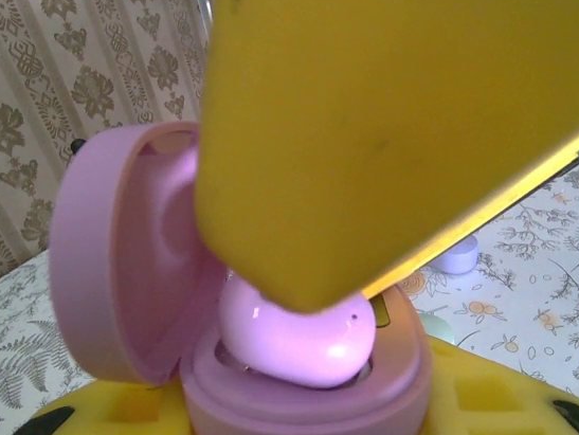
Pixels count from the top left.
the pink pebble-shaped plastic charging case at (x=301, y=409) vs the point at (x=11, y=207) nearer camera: pink pebble-shaped plastic charging case at (x=301, y=409)
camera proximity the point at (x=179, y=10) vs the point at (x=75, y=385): point at (x=75, y=385)
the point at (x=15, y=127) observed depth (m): 0.51
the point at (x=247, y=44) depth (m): 0.03
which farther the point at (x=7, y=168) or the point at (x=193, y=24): point at (x=193, y=24)
